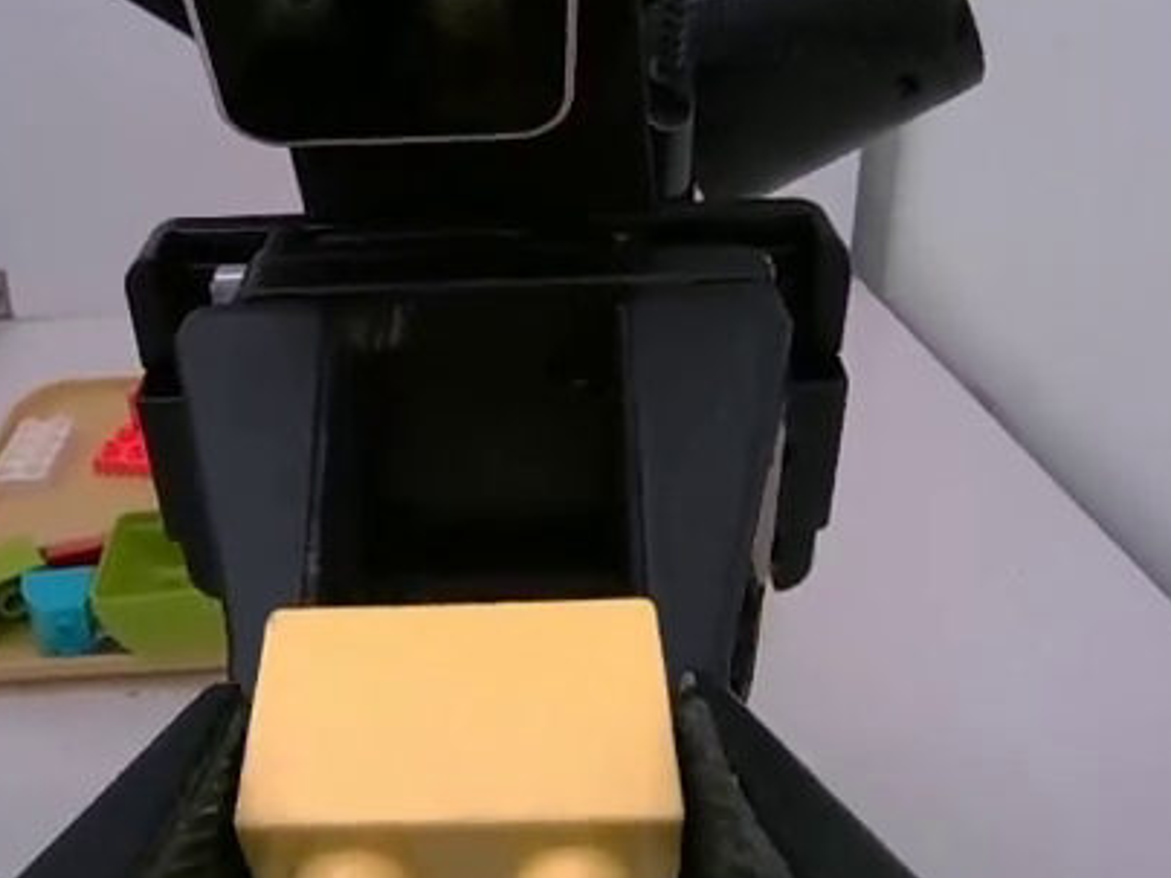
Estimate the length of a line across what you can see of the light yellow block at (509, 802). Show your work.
Actual span ≈ 3.1 cm
Edge pixels: (239, 802), (679, 802)
Span in the image = 679 - 239 = 440 px
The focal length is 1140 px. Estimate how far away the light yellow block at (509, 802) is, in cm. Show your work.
Depth = focal length · actual span / span in the image = 1140 · 3.1 / 440 = 8.0 cm
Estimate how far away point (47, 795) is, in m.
0.425
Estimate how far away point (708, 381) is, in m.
0.131
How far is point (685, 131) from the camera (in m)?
0.196
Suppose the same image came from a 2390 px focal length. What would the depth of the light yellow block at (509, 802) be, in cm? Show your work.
Depth = focal length · actual span / span in the image = 2390 · 3.1 / 440 = 16.8 cm
